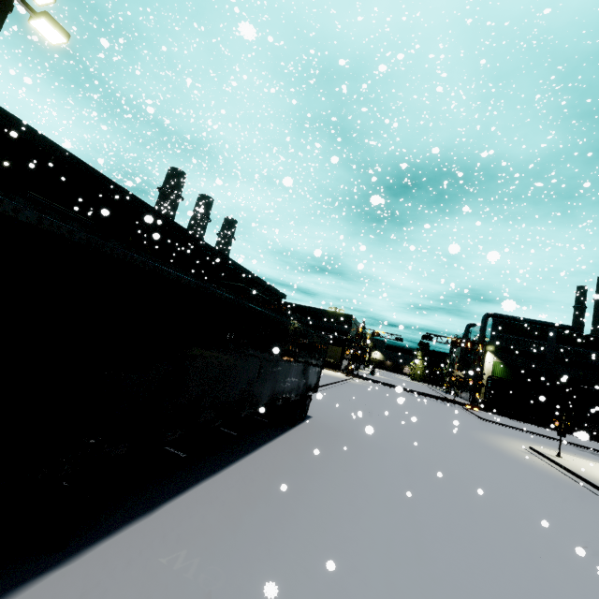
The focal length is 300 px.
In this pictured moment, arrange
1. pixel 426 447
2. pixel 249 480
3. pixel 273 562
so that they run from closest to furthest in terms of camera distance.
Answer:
1. pixel 273 562
2. pixel 249 480
3. pixel 426 447

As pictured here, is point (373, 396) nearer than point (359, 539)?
No

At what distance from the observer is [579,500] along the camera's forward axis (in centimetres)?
1179

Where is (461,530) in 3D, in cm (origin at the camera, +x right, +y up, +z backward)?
(383, -544, -707)

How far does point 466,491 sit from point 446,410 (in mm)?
27406

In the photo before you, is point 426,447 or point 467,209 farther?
point 426,447

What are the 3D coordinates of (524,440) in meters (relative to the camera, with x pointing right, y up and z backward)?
(18.72, -11.71, -24.91)

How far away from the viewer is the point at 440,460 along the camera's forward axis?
12.5m

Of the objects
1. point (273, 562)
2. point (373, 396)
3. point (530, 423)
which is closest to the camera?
point (273, 562)

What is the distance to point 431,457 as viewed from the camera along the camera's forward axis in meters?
12.8

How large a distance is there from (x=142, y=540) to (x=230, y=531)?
1.37 m

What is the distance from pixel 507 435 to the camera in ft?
82.8

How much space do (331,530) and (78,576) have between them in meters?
4.12

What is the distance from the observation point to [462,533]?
22.6 feet

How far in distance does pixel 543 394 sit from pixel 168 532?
5686 cm

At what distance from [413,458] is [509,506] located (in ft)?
10.9

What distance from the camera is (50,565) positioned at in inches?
144

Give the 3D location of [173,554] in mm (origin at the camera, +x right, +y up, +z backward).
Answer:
(-1796, -3639, -4273)

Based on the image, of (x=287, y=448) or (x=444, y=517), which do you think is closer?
(x=444, y=517)

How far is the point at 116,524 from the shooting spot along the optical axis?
15.0ft

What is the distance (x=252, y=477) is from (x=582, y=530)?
997 centimetres

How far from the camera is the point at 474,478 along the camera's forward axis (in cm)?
1126

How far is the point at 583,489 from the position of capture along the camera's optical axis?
1366cm
